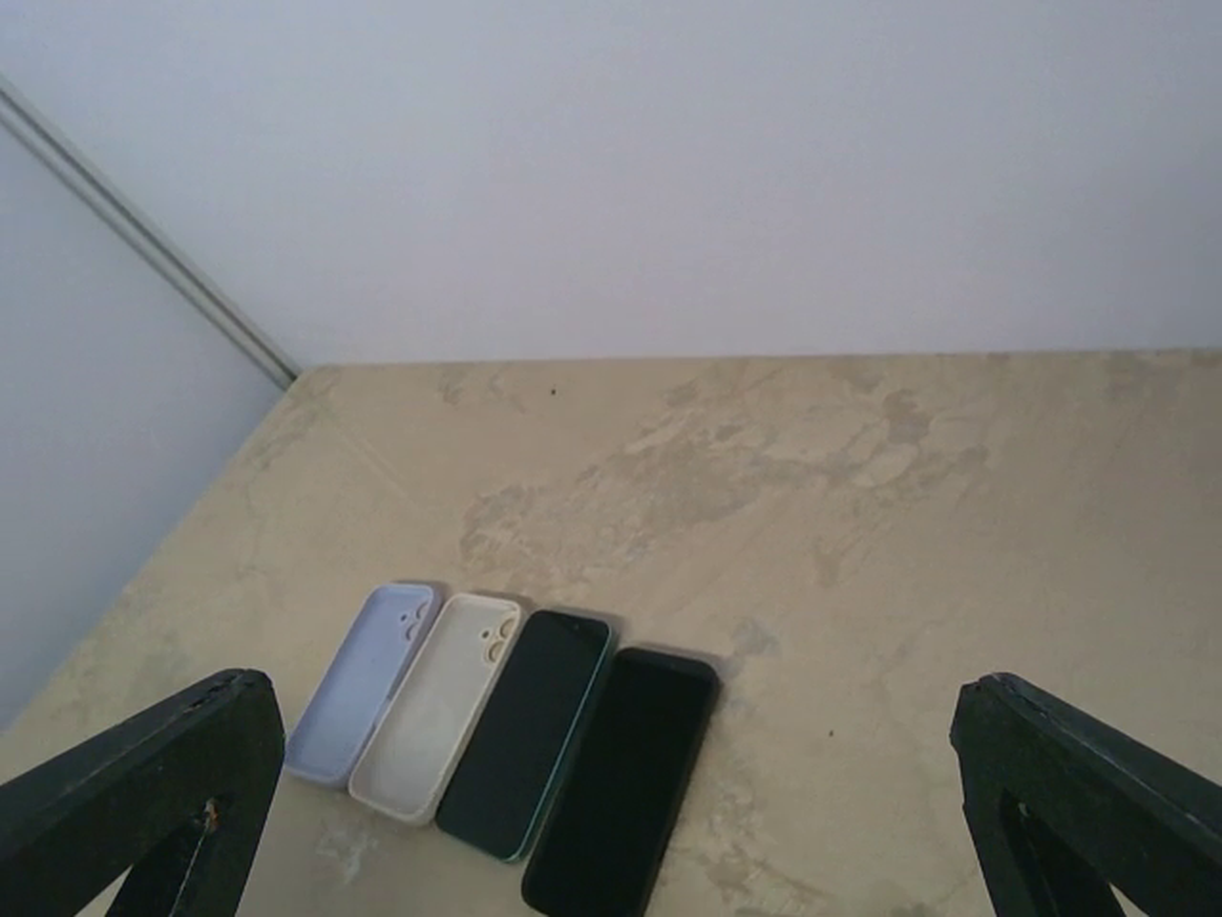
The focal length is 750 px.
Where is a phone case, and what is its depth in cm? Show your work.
Pixel: (409, 759)
Endpoints: (383, 813), (485, 597)
Size in the image = sqrt((485 - 383)**2 + (813 - 597)**2) = 239 px
Actual size ~ 15.2 cm
Distance from the camera = focal length * actual size / size in the image = 750 * 15.2 / 239 = 47.7 cm
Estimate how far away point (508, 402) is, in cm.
70.2
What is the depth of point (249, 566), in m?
0.727
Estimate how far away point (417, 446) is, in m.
0.725
